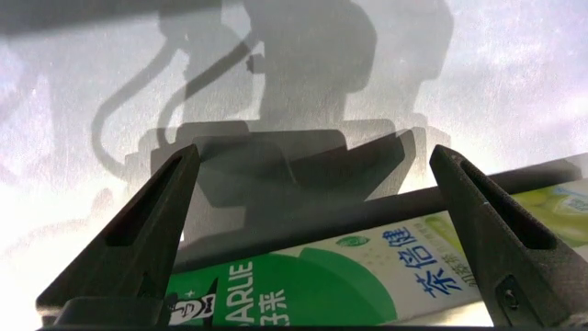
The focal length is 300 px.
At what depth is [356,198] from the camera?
0.497ft

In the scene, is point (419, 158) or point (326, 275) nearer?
point (326, 275)

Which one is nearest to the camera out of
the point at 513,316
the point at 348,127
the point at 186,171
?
the point at 513,316

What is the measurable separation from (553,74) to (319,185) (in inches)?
4.85

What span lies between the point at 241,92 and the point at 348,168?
0.06 m

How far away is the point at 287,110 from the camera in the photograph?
13.5 cm

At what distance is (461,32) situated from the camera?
0.13 m

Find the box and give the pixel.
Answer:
(368, 275)

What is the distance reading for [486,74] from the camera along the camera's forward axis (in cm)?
14.0

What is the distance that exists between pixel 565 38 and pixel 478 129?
0.06m

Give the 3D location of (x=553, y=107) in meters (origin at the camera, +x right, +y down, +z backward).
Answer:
(0.128, -0.031, -0.149)

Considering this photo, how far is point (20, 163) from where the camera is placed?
0.420 feet

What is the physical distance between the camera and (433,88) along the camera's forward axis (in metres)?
0.14

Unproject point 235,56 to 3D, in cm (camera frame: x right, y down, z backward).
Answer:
(-2.5, -4.7, -12.6)

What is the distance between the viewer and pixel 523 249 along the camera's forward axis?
7.9 cm

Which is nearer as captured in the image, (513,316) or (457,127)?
(513,316)

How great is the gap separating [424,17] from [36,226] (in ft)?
0.64

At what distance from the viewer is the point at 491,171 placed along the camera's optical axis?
0.16m
